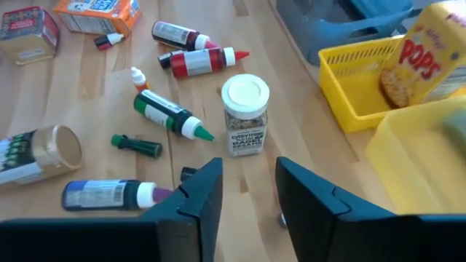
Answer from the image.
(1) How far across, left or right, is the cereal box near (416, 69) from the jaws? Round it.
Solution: Right: 0.21 m.
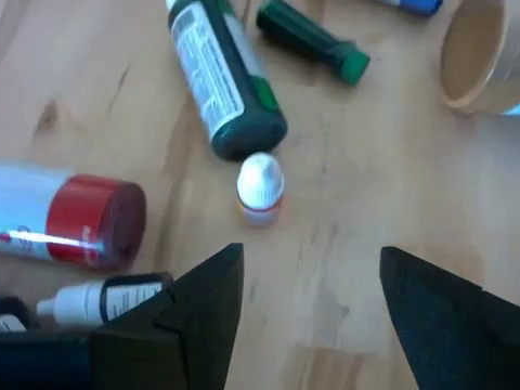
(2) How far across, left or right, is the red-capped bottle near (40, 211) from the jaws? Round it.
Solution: Left: 0.09 m.
